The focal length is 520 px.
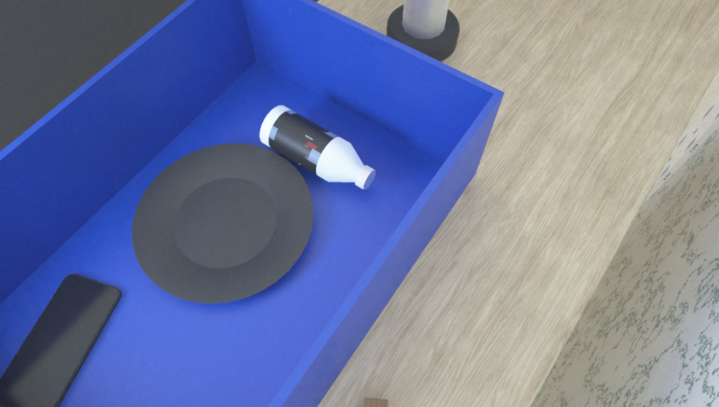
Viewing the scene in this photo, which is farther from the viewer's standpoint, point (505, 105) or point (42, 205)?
point (505, 105)

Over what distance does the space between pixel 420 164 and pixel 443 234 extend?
0.365ft

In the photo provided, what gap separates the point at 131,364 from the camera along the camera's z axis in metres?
0.603

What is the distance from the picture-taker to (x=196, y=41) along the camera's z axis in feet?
2.286

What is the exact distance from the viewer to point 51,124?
22.49 inches

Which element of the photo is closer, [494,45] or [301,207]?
[301,207]

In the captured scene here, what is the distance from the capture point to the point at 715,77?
6.594 feet

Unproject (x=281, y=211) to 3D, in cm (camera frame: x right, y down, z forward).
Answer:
(-10.4, 1.1, 69.3)

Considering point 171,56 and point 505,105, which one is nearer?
point 171,56

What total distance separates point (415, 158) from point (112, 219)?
42.1 cm

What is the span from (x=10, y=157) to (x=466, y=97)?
50.3 cm

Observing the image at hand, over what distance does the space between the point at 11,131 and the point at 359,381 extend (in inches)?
28.90

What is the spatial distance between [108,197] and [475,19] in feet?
2.102

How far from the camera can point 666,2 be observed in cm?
90.2

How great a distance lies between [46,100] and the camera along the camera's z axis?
908 millimetres

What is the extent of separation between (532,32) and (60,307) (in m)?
0.802

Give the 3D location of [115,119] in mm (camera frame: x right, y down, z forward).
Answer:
(-302, -104, 647)

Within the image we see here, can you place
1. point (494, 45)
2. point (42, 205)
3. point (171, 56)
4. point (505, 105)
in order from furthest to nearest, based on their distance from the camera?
1. point (494, 45)
2. point (505, 105)
3. point (171, 56)
4. point (42, 205)

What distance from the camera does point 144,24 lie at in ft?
3.254

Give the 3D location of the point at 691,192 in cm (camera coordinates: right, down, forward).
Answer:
(69.6, -2.2, 109.3)

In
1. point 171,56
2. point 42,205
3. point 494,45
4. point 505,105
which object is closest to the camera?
point 42,205

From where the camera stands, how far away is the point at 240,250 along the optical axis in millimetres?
668

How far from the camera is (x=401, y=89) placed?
2.207 feet
